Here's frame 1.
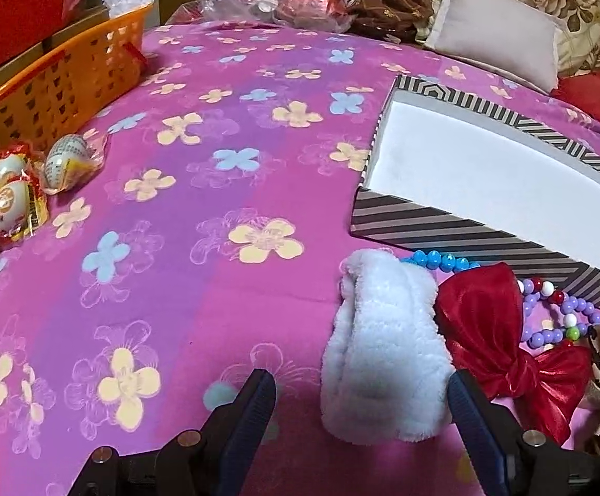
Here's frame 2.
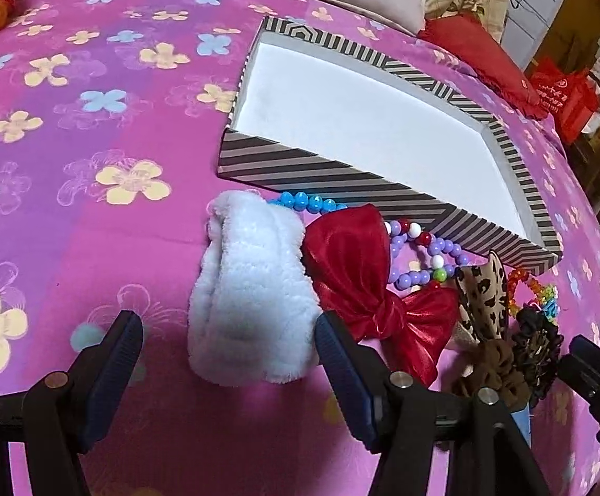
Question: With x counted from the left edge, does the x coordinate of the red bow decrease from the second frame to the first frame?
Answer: No.

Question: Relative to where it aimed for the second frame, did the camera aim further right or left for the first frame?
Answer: Left.

